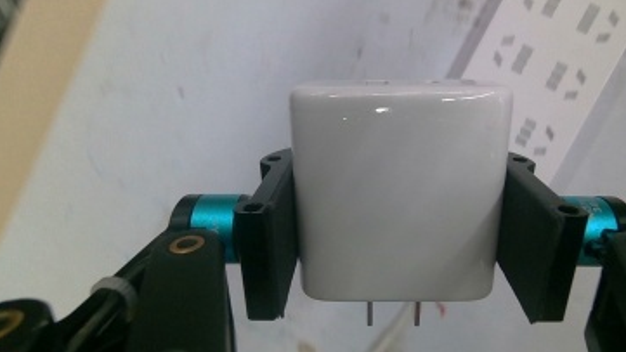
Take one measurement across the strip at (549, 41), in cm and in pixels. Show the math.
Physical size ≈ 8.7 cm
Endpoints: (495, 11), (610, 75)
Apparent size = sqrt((610 - 495)^2 + (75 - 11)^2) = 132 px
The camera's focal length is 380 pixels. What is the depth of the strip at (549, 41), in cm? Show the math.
Distance = focal length * physical size / apparent size = 380 * 8.7 / 132 = 25.0 cm
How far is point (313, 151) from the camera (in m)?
0.087
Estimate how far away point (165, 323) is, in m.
0.053
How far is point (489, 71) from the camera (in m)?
0.254
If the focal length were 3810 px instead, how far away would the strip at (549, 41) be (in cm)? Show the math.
Distance = focal length * physical size / apparent size = 3810 * 8.7 / 132 = 251.1 cm
